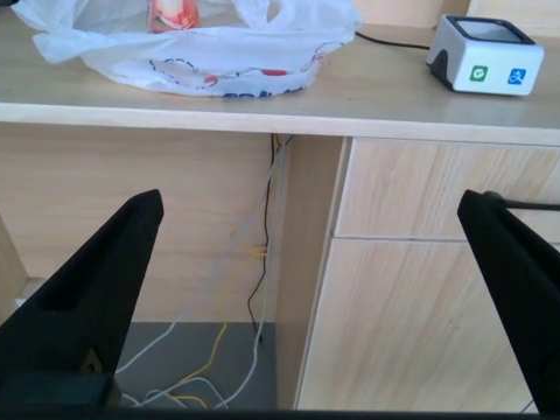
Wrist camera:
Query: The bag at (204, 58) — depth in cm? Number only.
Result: 37.0
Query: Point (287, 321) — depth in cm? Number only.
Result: 84.1
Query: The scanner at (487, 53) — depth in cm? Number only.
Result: 42.6
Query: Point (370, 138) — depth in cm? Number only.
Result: 37.9
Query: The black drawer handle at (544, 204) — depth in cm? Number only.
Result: 42.2
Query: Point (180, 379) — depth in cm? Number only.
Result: 112.4
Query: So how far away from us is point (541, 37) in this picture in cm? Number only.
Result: 78.8
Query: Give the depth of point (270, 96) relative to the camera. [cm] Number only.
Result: 39.8
